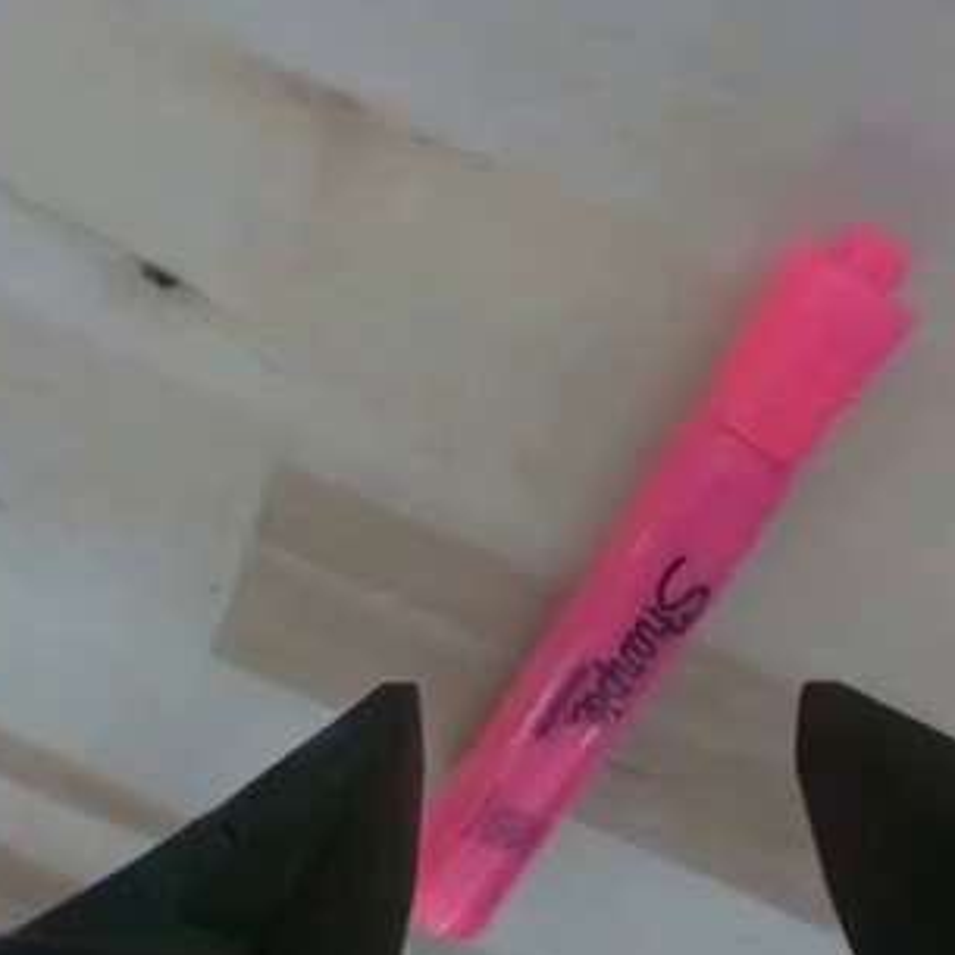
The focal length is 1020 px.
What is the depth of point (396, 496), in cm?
15.1
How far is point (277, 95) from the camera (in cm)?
13.2
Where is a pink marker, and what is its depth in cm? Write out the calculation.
Pixel: (652, 612)
Edges: (606, 547), (703, 616)
Size in the image = √((703 − 606)² + (616 − 547)²) = 119 px
Actual size ≈ 1.6 cm
Distance from the camera = focal length × actual size / size in the image = 1020 × 1.6 / 119 = 13.7 cm
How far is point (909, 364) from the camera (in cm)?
13.4
